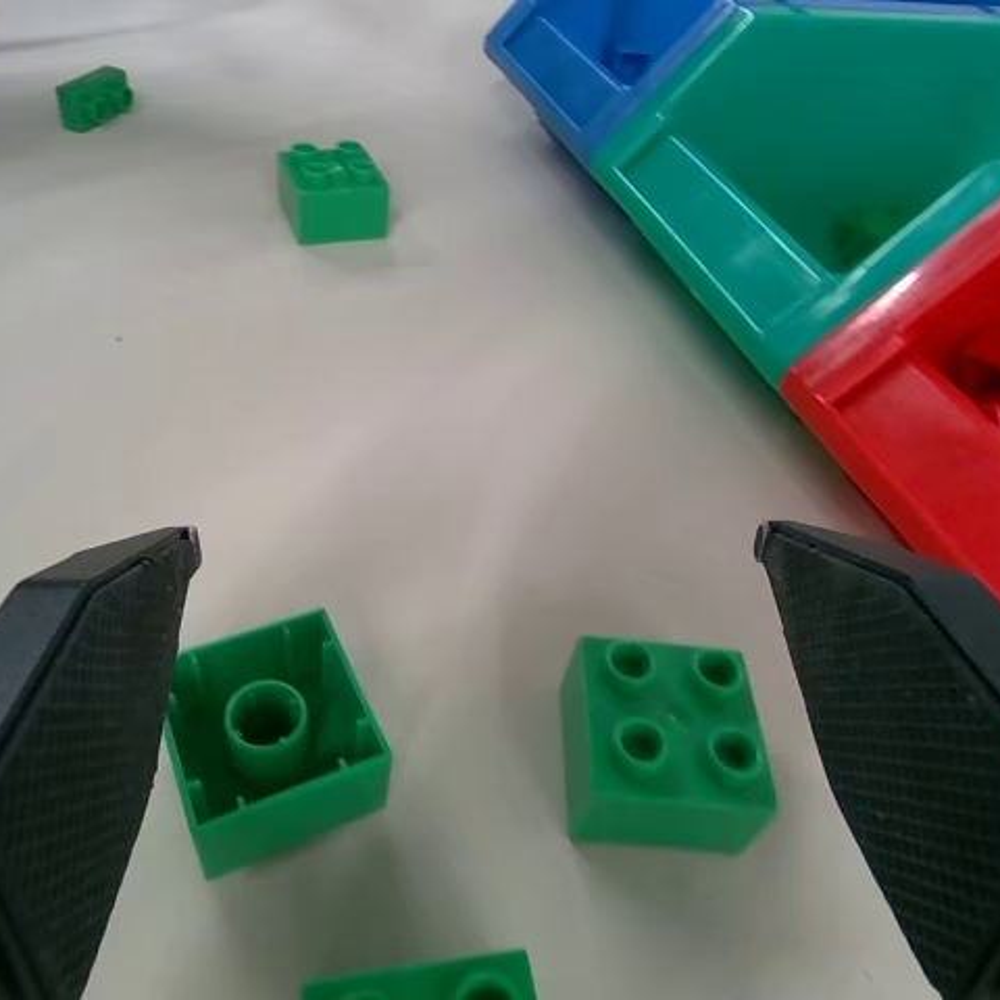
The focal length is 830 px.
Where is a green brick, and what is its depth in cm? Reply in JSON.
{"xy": [286, 698], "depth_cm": 13.1}
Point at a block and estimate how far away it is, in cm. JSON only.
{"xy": [334, 188], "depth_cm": 26.8}
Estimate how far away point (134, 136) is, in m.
0.317
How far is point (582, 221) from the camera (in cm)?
30.5
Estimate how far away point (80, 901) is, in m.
0.067
